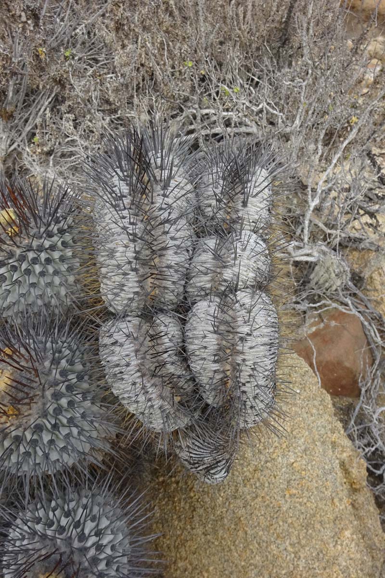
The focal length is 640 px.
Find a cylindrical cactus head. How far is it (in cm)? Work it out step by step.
Location: (142, 220)
Edges: (139, 311), (144, 130)
Apparent span = √((144 - 139)² + (311 - 130)²) = 181 px
True span ≈ 17.8 cm
Depth = focal length · true span / apparent span = 640 · 17.8 / 181 = 62.9 cm
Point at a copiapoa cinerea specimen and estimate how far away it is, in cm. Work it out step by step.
Location: (188, 291)
Edges: (168, 129), (209, 481)
Apparent span = √((209 - 168)² + (481 - 129)²) = 354 px
True span ≈ 35.2 cm
Depth = focal length · true span / apparent span = 640 · 35.2 / 354 = 63.6 cm
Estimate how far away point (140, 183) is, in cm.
62.9
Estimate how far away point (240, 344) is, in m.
0.611
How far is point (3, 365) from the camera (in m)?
0.638
